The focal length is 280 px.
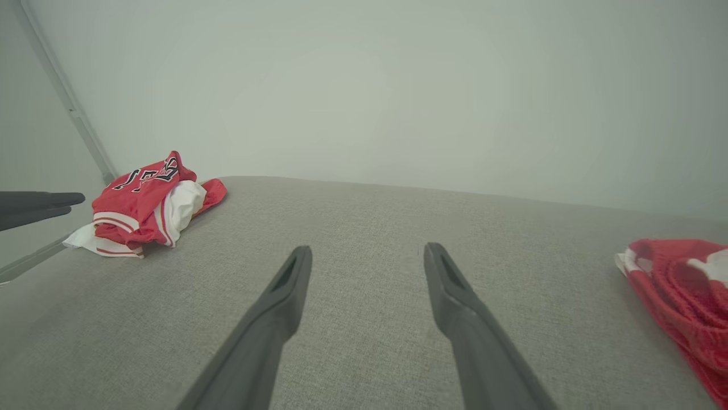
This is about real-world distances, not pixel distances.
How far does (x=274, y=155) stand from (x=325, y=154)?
168 mm

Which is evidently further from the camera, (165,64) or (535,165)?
(165,64)

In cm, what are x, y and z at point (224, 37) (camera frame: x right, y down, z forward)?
(-33.4, -46.0, 67.3)

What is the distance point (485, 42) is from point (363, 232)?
0.41 metres

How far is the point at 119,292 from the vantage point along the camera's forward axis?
0.29 metres

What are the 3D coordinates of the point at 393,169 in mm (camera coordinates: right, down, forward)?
(74, -136, 672)

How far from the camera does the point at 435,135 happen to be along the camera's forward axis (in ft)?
1.94

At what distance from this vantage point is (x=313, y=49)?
1.988ft

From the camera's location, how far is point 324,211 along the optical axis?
1.304ft

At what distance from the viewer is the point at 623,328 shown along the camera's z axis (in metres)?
0.20

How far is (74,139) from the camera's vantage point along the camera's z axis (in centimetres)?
108.8

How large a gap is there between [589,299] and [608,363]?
0.06m

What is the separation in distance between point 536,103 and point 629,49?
0.14m

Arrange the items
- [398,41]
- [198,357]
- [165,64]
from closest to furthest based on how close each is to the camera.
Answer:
[198,357]
[398,41]
[165,64]

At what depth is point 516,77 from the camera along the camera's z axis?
1.588ft

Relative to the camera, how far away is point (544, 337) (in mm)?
201

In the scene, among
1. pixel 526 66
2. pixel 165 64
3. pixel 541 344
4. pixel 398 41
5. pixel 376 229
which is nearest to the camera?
pixel 541 344

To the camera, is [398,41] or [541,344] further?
[398,41]

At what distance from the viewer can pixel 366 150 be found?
674 mm

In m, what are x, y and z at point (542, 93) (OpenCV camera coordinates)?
(0.312, -0.231, 0.479)

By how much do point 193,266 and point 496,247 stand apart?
0.33m

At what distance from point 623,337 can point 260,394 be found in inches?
9.89

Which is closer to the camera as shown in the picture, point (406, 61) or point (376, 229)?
point (376, 229)
